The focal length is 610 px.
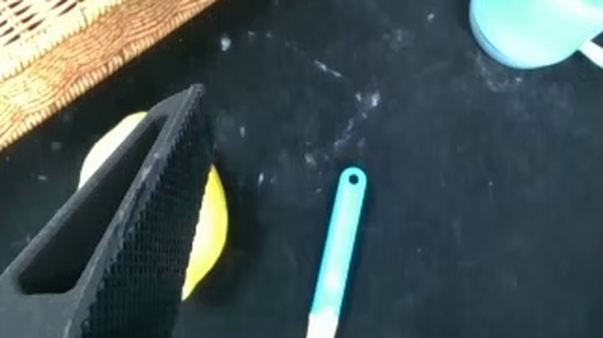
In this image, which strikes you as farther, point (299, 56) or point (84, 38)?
point (299, 56)

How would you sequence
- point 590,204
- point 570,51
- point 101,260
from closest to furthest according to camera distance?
point 101,260 < point 570,51 < point 590,204

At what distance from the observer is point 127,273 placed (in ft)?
0.291

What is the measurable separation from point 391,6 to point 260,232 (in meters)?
0.157

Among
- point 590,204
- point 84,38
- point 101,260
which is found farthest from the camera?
point 590,204

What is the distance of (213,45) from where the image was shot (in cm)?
34.8

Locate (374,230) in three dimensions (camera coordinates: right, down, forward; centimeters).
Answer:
(4.1, 3.4, 33.3)

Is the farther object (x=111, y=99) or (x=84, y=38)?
(x=111, y=99)

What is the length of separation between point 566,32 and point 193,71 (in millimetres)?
204

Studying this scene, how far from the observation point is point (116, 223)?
91 millimetres

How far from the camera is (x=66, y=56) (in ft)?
0.963

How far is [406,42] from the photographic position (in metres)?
0.359

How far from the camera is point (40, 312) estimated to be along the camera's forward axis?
7.9cm

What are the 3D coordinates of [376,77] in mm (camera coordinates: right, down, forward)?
(45, -54, 352)

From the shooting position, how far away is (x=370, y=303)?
0.325m

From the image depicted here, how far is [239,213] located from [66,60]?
0.113 meters

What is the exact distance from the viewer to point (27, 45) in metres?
0.270

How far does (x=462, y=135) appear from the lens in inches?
13.73

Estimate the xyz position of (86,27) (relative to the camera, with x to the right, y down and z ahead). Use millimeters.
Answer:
(-95, -64, 279)

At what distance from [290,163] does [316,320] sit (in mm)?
84

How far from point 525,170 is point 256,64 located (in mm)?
170

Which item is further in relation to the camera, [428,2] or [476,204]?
[428,2]

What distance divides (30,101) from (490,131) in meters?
0.246
